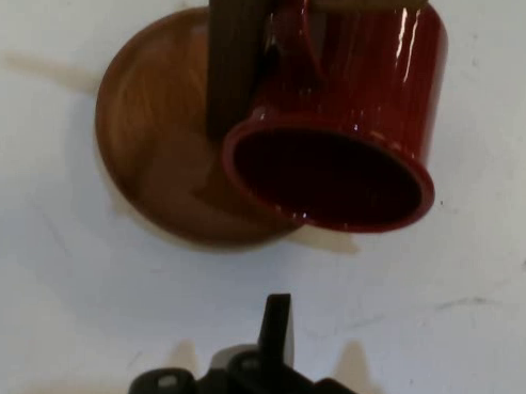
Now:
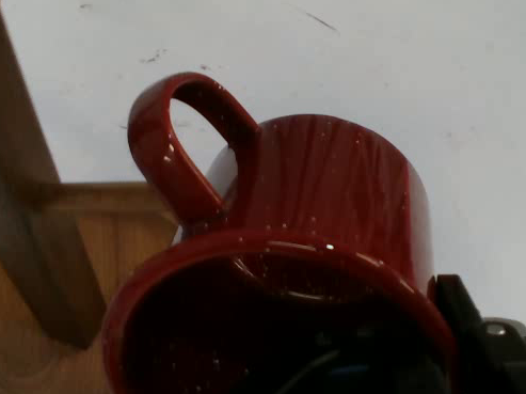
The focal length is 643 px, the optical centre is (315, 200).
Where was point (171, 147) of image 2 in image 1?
moved
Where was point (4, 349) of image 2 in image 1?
[172, 141]
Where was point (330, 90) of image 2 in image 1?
out of view
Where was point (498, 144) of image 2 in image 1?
out of view
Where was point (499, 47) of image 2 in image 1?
out of view
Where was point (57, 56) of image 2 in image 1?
out of view
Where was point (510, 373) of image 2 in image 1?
on the gripper
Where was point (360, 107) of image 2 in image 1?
out of view
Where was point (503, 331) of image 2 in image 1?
on the gripper
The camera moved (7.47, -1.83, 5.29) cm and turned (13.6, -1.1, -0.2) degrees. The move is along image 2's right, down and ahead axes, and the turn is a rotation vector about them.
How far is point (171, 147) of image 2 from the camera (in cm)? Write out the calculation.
Match in image 1: it moved, so can't triangulate
Depth by eye ≈ 13.8 cm
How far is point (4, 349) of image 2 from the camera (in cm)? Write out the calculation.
Match in image 1: (172, 141)
Lens distortion: small
With the camera's turn undone = (172, 141) rotated by (-13.6, 1.1, 0.2) degrees = (184, 294)
Disparity in x = 184 - 4 = 180 px
Pixels from centre = 184 - 315 = -131 px
Depth = (focal length * move right - pixels from centre * move ahead) / disparity = (643 * 7.47 - (-131) * 5.29) / 180 = (4803.21 - (-692.99)) / 180 = 5496.2 / 180 = 30.5 cm
